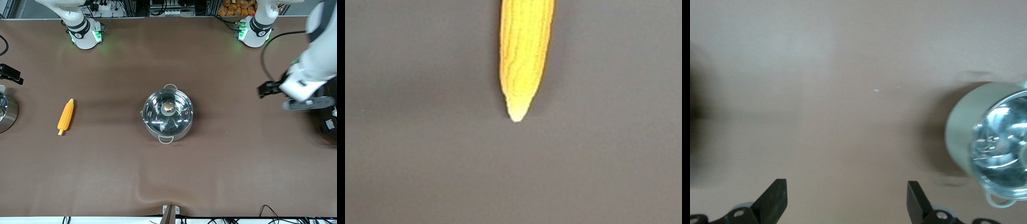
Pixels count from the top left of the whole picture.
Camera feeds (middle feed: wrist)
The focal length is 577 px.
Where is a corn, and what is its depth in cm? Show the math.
Pixel: (528, 17)
Edge pixels: (502, 14), (554, 19)
Size in pixels = sqrt((554 - 502)^2 + (19 - 14)^2) = 52 px
True size ≈ 5.1 cm
Depth = focal length * true size / size in pixels = 577 * 5.1 / 52 = 56.6 cm
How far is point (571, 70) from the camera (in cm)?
60.1
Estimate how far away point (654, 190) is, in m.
0.63
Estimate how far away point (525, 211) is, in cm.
63.6
